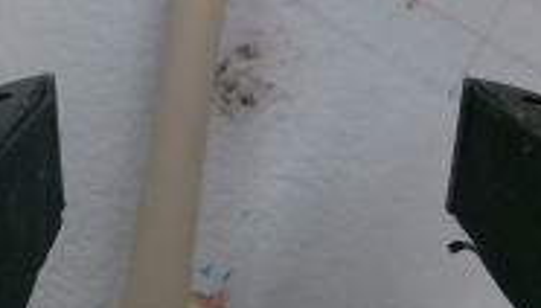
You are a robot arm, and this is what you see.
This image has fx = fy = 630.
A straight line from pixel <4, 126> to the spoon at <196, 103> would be 8 centimeters long.
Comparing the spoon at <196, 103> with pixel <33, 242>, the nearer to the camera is pixel <33, 242>.
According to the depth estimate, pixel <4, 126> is 8 centimeters from the camera.
